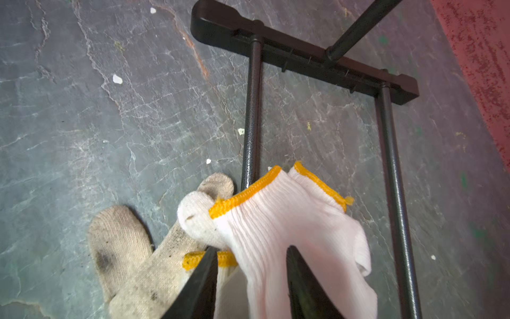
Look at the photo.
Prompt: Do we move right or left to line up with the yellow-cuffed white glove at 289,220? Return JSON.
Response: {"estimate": "right"}

